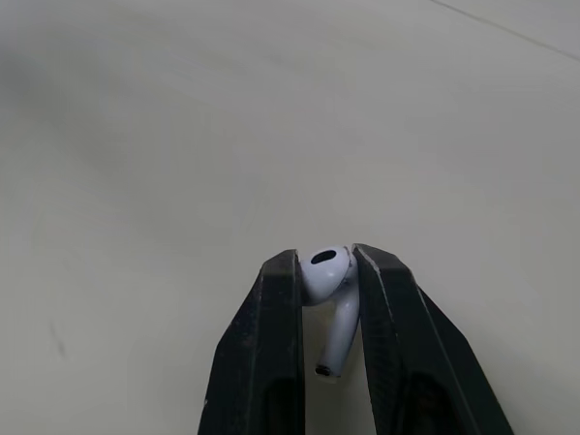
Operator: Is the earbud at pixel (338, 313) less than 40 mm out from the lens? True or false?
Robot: False
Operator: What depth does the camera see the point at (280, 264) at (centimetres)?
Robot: Approximately 8.0 cm
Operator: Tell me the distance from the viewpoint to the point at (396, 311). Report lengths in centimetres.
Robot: Approximately 6.7 cm
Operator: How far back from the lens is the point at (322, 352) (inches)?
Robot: Approximately 3.4 in
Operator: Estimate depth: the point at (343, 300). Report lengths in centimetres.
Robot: Approximately 9.0 cm
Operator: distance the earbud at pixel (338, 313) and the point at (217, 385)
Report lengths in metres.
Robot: Approximately 0.037 m
